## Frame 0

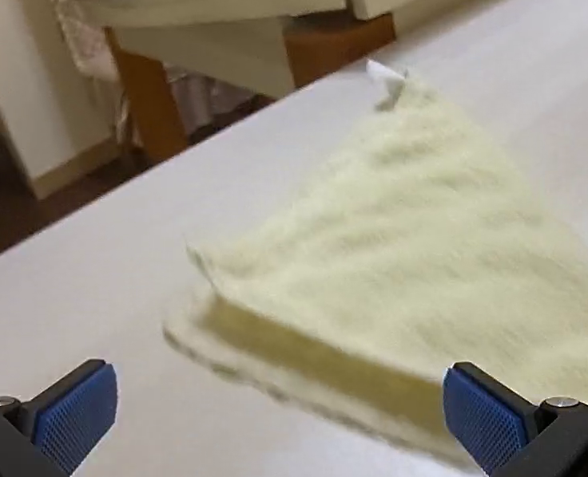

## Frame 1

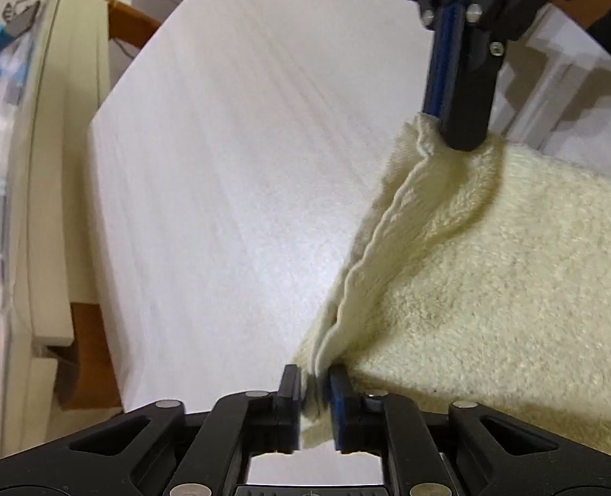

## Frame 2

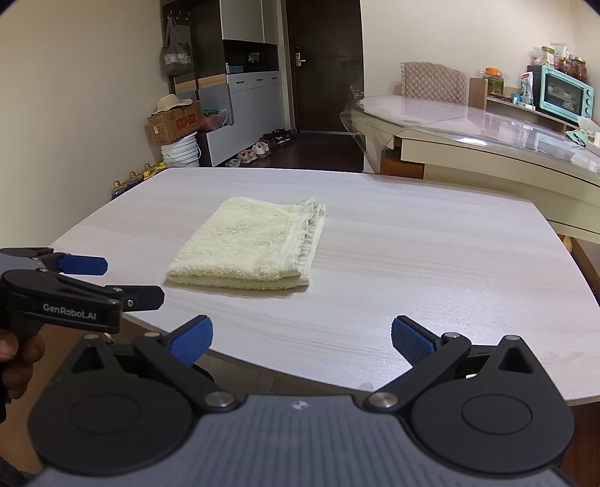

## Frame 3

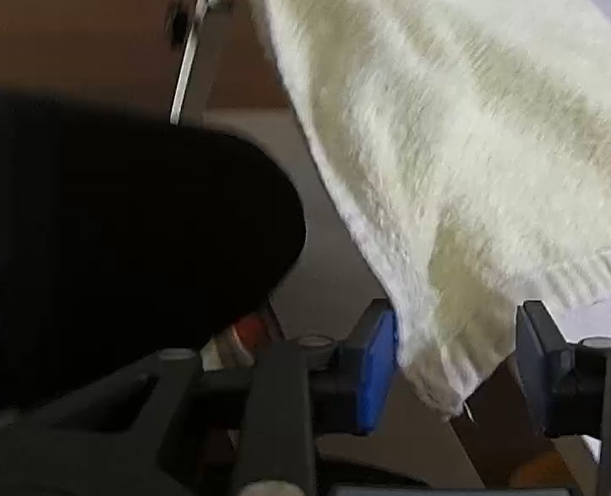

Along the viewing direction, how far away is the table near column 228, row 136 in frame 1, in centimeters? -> 24.4
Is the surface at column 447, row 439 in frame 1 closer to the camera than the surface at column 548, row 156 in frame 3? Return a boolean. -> true
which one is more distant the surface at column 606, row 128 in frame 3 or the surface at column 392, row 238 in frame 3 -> surface at column 606, row 128 in frame 3
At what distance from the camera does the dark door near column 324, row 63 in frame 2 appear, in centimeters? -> 279.1
